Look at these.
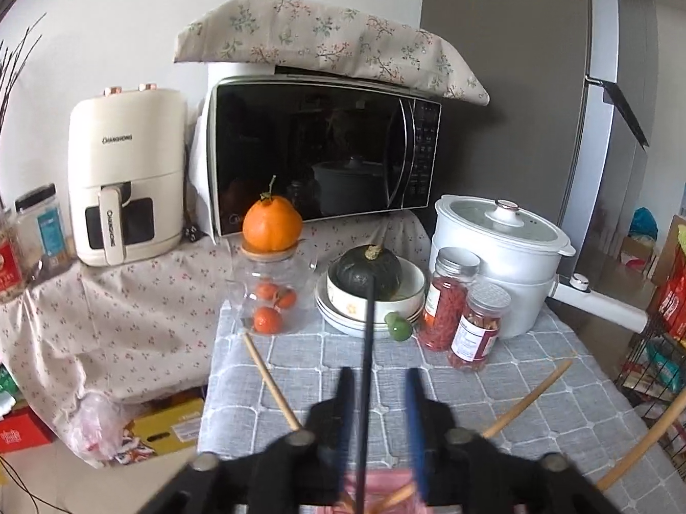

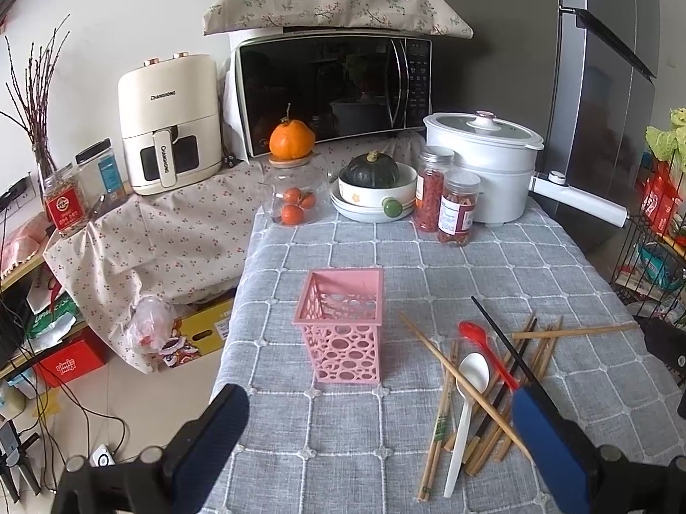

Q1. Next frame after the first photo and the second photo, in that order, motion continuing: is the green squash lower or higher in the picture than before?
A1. higher

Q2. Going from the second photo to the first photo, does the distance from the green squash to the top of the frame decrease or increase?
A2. increase

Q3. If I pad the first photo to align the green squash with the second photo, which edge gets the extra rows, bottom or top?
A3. bottom

